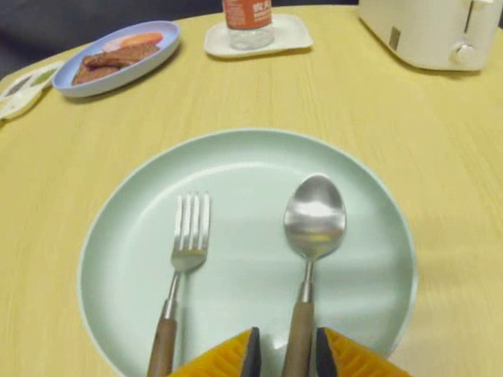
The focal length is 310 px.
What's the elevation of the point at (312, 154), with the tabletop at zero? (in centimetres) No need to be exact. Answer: Its height is 2 centimeters.
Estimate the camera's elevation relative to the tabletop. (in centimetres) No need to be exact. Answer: The camera is at 19 centimeters.
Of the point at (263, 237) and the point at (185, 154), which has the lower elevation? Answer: It's the point at (263, 237).
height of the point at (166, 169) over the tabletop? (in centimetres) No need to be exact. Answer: Its height is 2 centimeters.
